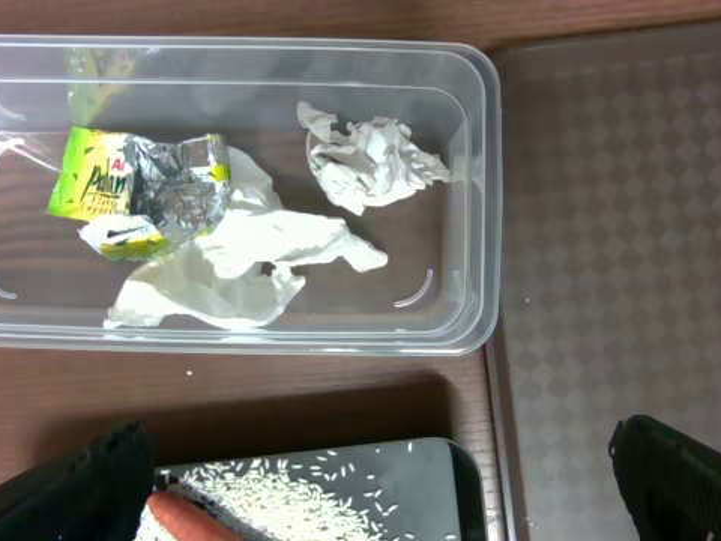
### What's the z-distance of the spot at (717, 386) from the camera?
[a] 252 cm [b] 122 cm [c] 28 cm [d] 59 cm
c

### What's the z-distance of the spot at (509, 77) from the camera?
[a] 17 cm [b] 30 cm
b

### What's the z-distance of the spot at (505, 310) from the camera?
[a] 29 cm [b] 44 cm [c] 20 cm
a

